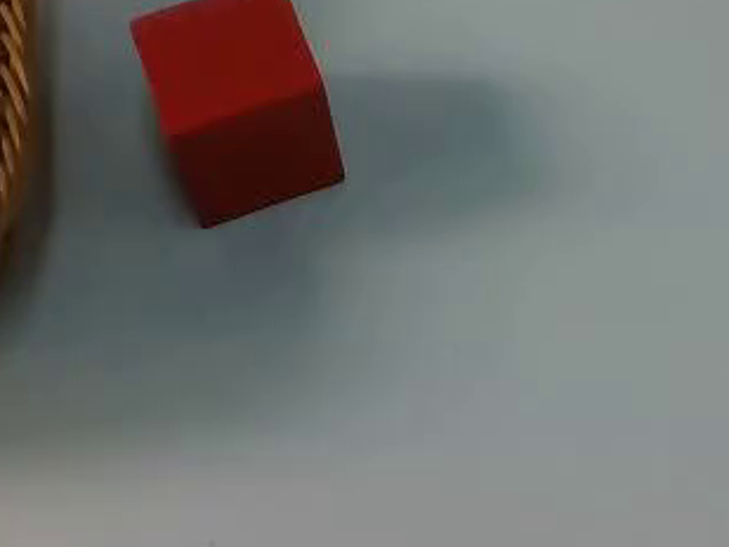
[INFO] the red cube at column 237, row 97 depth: 41.9cm
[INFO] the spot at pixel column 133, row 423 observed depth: 42.2cm
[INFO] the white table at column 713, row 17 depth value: 47.2cm
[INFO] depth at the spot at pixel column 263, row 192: 44.9cm
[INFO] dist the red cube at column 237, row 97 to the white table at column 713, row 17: 16.5cm
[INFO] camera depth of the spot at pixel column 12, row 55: 44.9cm
